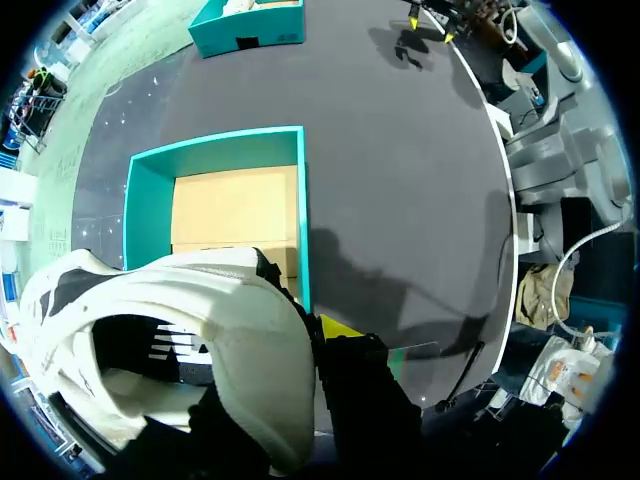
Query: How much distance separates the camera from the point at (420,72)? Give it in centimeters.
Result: Estimated at 41.3 cm.
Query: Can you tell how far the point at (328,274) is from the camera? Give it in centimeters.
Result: Somewhere near 39.3 cm.
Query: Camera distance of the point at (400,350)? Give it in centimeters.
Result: Maybe 39.6 cm.
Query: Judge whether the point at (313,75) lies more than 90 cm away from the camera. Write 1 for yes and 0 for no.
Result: 0
